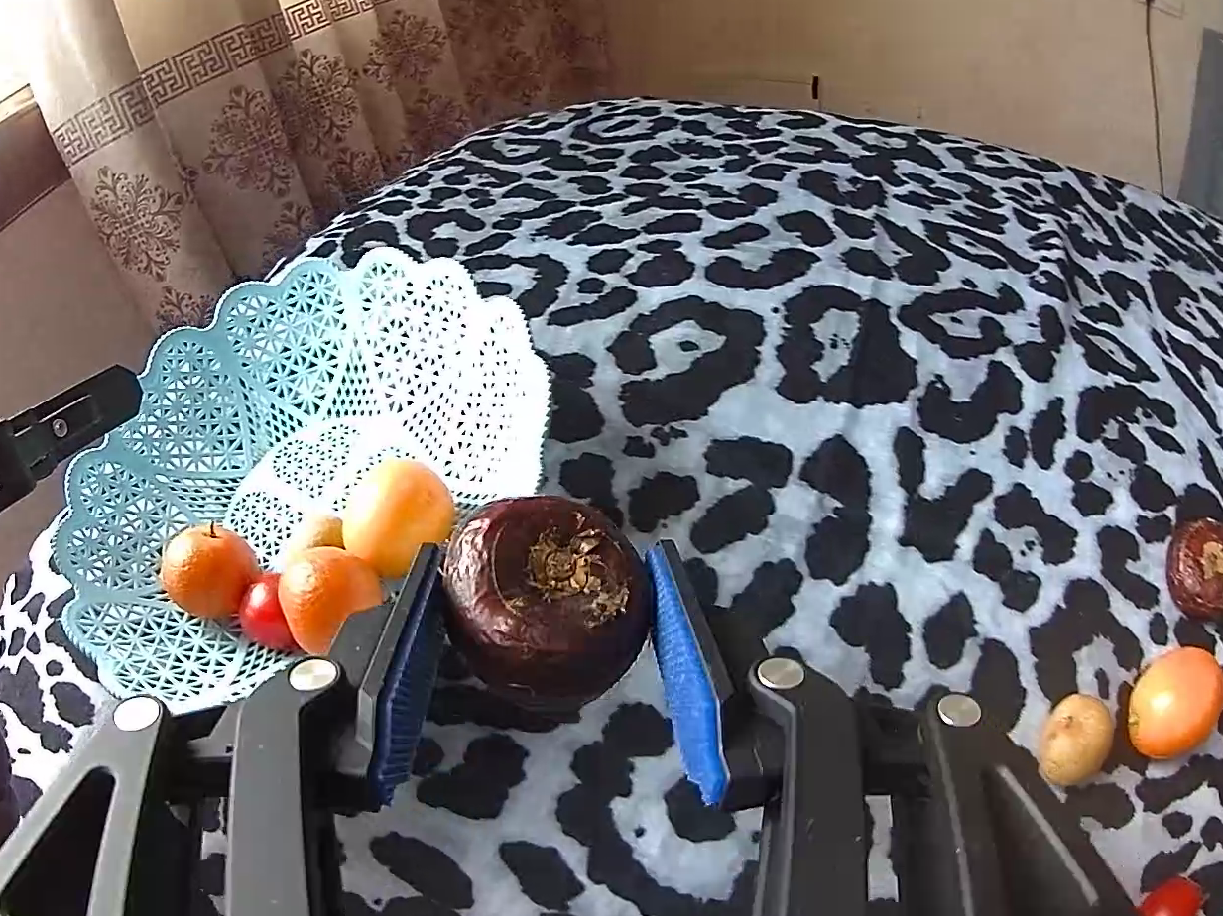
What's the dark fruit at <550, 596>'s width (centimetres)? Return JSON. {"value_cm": 4}
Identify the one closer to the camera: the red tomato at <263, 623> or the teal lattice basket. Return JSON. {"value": "red tomato"}
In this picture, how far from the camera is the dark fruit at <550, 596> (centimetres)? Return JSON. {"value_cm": 11}
